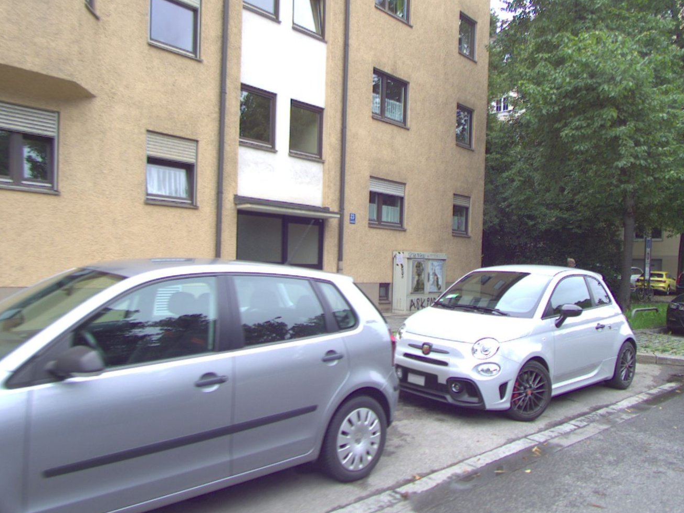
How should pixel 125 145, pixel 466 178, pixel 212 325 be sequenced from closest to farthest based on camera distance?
1. pixel 212 325
2. pixel 125 145
3. pixel 466 178

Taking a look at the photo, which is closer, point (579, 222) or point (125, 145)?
point (125, 145)

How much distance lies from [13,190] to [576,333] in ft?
26.5

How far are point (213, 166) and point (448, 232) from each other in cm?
837

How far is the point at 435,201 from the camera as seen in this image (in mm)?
15831

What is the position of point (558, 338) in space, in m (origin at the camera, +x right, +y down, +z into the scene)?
(2.23, 0.81, 5.40)

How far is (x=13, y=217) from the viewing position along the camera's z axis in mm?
7917

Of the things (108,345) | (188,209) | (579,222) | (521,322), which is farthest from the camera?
(579,222)

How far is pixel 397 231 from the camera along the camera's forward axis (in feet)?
47.7

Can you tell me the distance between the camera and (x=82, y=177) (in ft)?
28.3

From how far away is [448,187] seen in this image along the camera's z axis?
53.4ft

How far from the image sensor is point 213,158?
10.4 meters

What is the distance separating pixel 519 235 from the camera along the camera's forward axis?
26330 mm

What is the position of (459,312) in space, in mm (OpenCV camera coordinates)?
(1263, 580, 5658)

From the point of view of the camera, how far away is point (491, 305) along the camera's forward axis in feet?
18.5

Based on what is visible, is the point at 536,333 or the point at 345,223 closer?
the point at 536,333

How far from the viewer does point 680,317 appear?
1175cm

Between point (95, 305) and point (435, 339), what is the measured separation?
11.5 ft

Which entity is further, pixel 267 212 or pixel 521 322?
pixel 267 212

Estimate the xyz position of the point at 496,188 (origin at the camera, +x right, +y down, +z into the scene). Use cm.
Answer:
(733, -311, 2501)

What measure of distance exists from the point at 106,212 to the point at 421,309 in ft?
19.3

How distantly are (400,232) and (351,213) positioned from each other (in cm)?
201

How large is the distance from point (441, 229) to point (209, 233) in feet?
26.6
